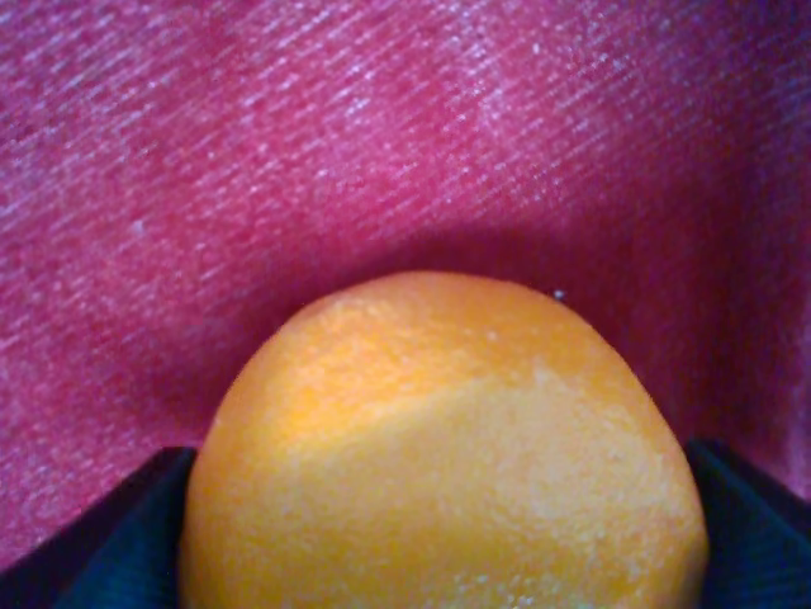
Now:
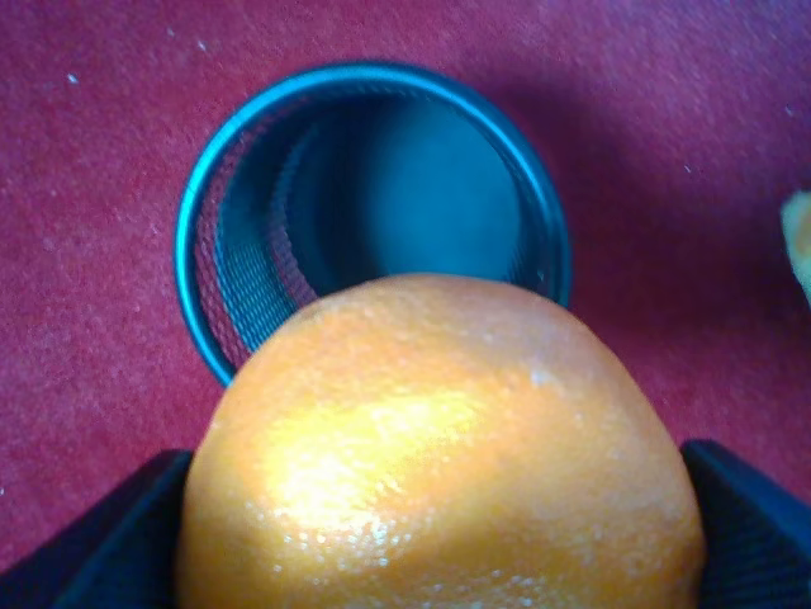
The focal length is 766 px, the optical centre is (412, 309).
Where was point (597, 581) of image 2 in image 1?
moved
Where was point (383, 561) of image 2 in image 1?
moved
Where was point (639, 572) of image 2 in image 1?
moved
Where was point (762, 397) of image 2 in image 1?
out of view
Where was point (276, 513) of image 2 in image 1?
moved
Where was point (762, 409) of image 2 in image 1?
out of view
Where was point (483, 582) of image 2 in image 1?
moved
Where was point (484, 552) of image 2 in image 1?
moved
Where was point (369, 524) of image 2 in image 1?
moved
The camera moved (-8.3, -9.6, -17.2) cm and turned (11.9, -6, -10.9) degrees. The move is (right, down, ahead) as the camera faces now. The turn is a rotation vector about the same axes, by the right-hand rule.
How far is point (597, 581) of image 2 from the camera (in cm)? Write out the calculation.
Same point in image 1: it moved, so can't triangulate
Depth ≈ 8.0 cm
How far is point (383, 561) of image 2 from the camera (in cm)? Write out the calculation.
Same point in image 1: it moved, so can't triangulate
Depth ≈ 7.7 cm
